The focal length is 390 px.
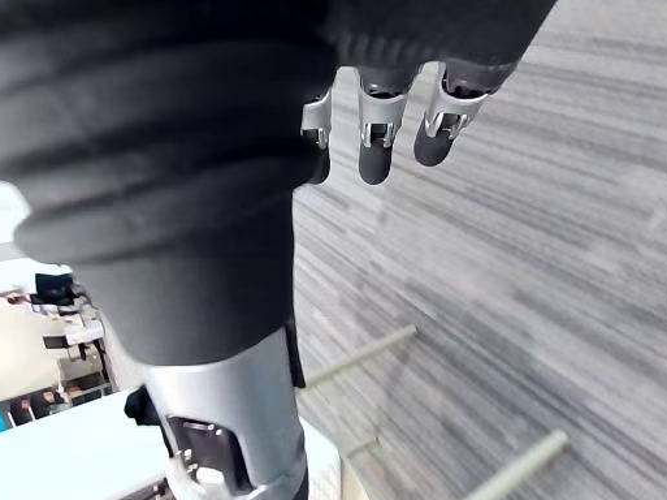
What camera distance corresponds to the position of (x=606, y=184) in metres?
0.578

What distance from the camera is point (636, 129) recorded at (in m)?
0.545

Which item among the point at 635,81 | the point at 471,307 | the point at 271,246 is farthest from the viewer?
the point at 471,307

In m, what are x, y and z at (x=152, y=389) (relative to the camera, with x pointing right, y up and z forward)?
(-0.028, -0.022, 0.059)

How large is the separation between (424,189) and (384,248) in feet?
0.576

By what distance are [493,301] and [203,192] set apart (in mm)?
761

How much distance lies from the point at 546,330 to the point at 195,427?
0.723 meters

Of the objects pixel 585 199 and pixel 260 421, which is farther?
pixel 585 199

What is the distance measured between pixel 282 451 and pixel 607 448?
75.8 centimetres

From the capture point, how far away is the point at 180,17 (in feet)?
0.129

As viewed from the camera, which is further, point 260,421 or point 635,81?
point 635,81

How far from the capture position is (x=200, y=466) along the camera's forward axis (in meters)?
0.062

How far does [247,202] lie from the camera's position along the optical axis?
49 millimetres

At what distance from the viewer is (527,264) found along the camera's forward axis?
0.677 m

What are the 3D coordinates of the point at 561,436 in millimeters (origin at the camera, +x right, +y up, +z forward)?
(379, -313, 662)

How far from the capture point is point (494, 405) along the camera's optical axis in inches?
30.11

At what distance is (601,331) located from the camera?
0.607 m

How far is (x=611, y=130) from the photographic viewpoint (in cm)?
56.4

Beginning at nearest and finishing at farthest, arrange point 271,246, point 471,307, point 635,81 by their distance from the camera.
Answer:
point 271,246
point 635,81
point 471,307

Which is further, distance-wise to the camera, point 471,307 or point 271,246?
point 471,307

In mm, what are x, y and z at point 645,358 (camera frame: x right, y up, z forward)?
(438, -154, 570)

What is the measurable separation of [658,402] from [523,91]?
49.3cm

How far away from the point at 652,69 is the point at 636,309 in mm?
311
